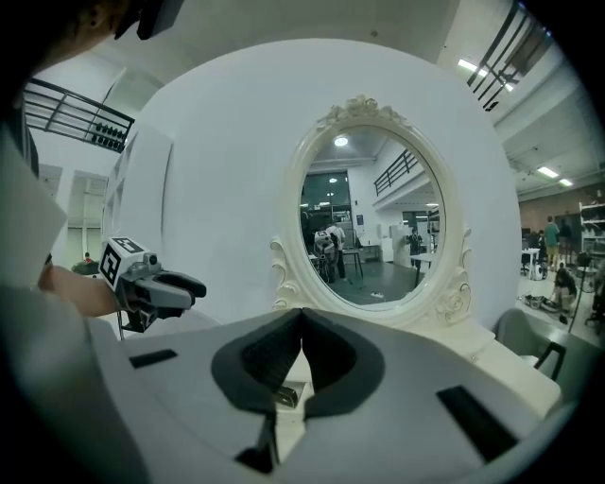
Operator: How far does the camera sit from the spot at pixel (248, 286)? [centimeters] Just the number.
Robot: 49.9
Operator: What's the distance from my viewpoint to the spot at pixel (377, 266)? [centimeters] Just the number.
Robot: 42.9
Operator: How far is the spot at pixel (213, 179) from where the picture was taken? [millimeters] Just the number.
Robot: 536
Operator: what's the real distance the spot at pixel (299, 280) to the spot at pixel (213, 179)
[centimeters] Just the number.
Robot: 55.7
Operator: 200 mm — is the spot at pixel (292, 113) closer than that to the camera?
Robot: no
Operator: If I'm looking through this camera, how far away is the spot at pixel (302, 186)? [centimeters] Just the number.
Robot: 39.1
